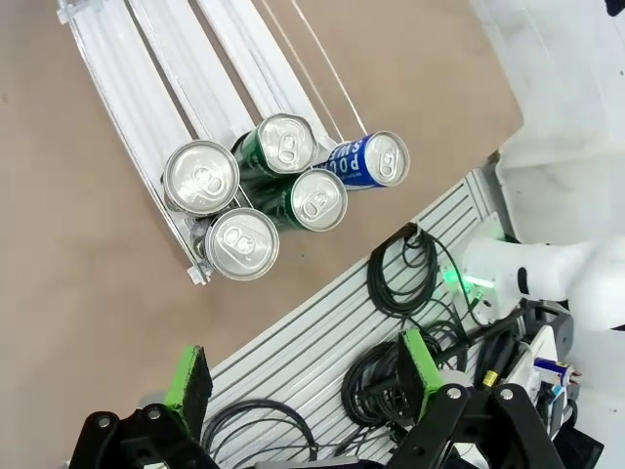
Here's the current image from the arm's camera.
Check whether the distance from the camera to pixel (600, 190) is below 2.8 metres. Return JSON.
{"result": true}
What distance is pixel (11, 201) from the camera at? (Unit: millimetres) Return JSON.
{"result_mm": 285}
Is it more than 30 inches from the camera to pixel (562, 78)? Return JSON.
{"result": true}
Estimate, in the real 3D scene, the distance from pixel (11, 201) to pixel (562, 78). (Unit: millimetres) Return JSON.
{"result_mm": 1845}
